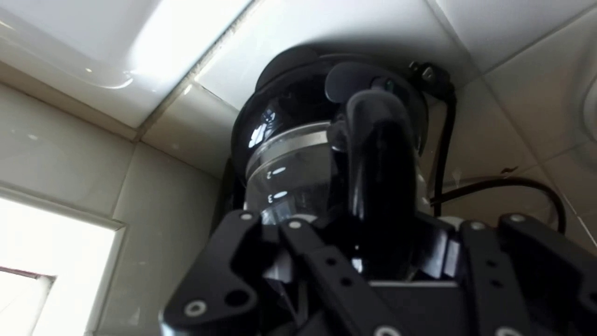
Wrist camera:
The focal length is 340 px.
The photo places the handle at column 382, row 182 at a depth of 5.2 inches.
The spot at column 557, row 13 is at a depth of 8.9 inches.
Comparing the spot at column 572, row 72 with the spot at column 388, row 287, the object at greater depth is the spot at column 572, row 72.
